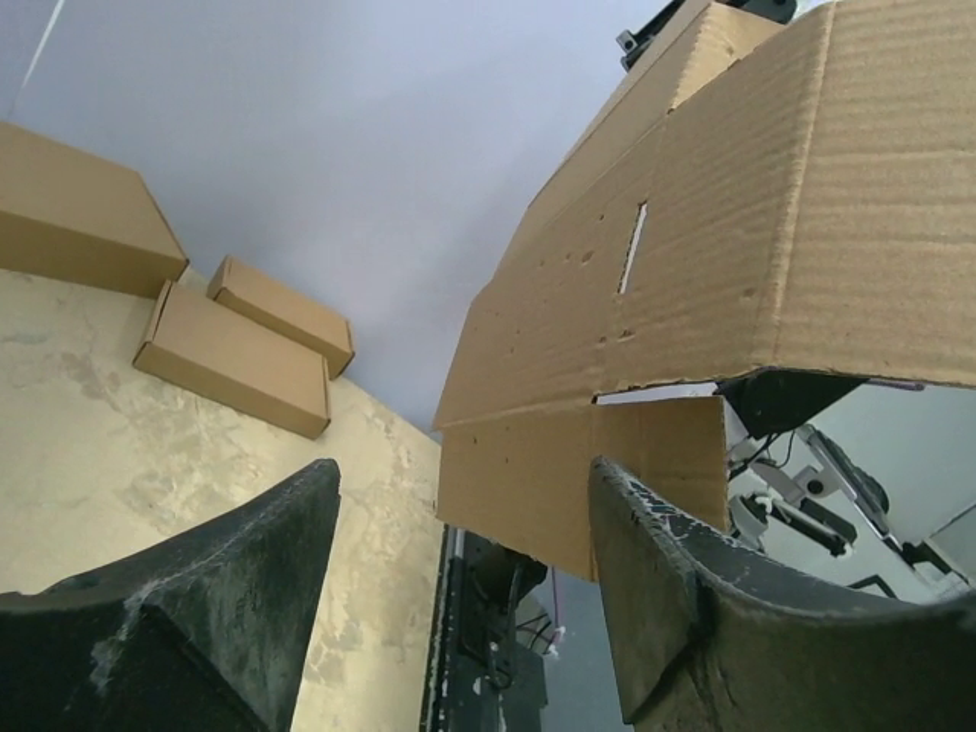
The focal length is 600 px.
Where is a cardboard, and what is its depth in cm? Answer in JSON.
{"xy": [83, 221], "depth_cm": 57.6}
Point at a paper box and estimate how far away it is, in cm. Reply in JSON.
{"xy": [241, 288], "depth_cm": 71.6}
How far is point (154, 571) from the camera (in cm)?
7.8
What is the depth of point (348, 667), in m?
0.48
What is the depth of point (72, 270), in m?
0.59
